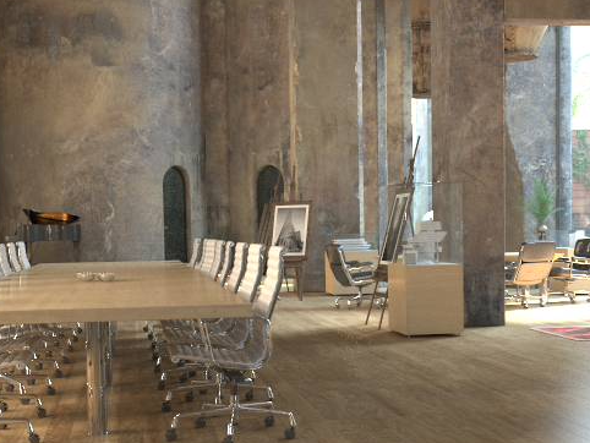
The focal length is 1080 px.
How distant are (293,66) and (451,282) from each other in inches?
342

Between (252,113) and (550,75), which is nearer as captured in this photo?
(550,75)

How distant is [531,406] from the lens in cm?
650

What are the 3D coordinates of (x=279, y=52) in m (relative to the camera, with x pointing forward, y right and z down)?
(25.42, -0.35, -3.91)

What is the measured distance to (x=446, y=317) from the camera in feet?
35.2

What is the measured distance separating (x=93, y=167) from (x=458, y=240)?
35327 millimetres

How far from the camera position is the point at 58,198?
80.0ft

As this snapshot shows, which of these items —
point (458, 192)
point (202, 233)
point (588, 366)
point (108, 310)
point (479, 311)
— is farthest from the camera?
point (458, 192)

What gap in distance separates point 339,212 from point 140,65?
26.8 ft

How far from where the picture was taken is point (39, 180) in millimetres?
24501

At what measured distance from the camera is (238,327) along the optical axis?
683cm

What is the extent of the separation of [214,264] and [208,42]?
17942mm

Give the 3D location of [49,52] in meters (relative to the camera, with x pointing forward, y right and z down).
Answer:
(24.41, -5.47, -3.75)

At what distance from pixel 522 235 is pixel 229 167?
994cm

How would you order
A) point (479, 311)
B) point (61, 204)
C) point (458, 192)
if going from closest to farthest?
point (479, 311) → point (61, 204) → point (458, 192)

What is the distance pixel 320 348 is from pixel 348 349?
292 mm

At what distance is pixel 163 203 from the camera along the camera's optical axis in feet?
82.6

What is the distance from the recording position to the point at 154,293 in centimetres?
614

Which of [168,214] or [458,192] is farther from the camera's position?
[458,192]

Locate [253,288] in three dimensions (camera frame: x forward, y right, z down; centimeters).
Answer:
(651, -25, 41)

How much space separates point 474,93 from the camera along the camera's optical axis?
11.7 m

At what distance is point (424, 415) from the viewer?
6.27 m

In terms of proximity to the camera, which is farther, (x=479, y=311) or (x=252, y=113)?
(x=252, y=113)
